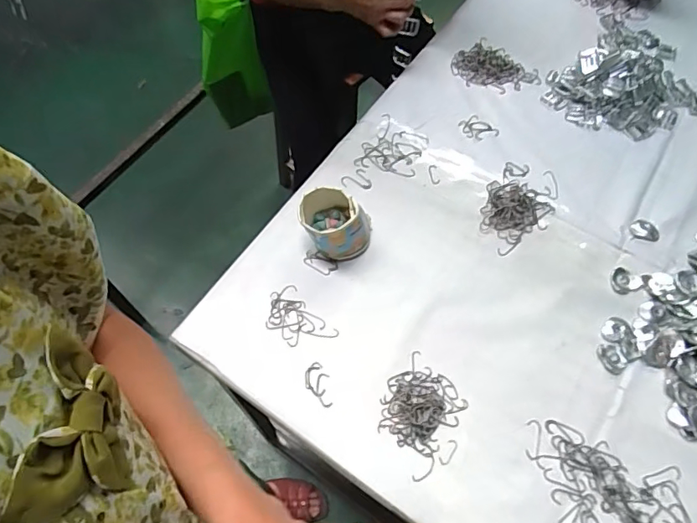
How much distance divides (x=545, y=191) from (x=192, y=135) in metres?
1.236

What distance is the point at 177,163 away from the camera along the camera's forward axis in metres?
1.687

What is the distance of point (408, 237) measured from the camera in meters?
0.680

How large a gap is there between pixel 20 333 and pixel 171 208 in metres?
1.665

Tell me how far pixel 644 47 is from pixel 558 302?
54.4 centimetres

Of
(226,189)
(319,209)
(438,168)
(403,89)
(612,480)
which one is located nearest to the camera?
(612,480)

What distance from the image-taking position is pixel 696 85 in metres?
0.825

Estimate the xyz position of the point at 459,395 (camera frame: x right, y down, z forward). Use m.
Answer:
(0.131, 0.159, 0.584)

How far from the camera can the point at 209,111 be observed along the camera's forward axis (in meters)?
1.531

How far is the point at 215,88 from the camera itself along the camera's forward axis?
3.598 feet

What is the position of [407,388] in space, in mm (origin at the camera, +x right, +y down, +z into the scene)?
(70, 151, 584)

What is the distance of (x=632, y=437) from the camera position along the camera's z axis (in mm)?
558

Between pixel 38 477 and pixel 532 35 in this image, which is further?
pixel 532 35

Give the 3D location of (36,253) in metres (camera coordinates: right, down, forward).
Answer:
(-0.165, -0.004, 0.253)

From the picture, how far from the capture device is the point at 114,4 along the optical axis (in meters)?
1.916

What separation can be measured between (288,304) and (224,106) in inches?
28.10

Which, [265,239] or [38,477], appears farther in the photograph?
[265,239]

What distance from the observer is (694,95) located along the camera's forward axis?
2.658ft

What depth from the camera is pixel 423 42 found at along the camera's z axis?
89.6 centimetres

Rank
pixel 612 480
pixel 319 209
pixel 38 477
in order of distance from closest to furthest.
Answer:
1. pixel 38 477
2. pixel 612 480
3. pixel 319 209

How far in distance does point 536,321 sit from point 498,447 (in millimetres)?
166

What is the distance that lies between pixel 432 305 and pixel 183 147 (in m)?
1.290

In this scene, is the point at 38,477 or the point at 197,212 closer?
the point at 38,477
